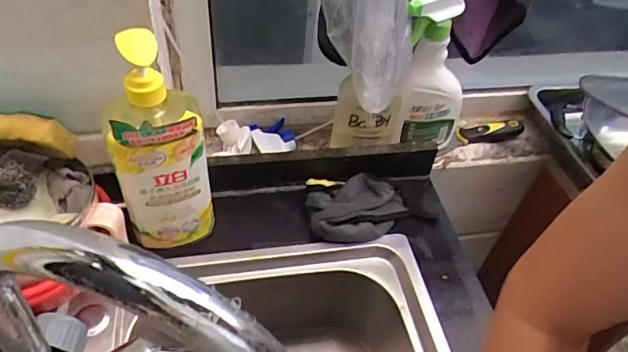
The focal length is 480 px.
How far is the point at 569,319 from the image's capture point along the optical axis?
36.0 centimetres

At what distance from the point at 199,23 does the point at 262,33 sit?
1.499ft

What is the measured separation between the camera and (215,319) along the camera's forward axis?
0.617 ft

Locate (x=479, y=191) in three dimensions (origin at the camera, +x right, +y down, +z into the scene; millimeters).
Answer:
(273, 26, 802)

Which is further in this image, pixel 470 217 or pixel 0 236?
pixel 470 217

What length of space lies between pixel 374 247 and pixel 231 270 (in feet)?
0.581

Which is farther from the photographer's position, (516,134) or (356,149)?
(516,134)

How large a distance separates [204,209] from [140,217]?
0.071 metres

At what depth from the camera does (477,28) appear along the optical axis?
663 millimetres

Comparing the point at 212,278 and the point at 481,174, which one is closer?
the point at 212,278

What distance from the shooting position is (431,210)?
65.9 centimetres

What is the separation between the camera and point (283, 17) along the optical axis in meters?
0.991

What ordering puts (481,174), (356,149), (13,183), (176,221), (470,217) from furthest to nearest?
1. (470,217)
2. (481,174)
3. (356,149)
4. (176,221)
5. (13,183)

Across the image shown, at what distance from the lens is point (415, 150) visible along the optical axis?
2.219ft

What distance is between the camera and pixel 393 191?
64.6cm

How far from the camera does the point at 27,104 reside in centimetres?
51.7

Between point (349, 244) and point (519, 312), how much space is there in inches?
10.05

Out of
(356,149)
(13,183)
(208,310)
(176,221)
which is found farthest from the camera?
(356,149)

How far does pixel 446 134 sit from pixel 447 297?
253 mm

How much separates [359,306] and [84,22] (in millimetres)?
454

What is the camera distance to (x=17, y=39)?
18.09 inches

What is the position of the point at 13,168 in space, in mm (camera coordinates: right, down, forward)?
(-293, -8, 466)

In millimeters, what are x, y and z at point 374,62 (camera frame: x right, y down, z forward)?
(70, -130, 554)
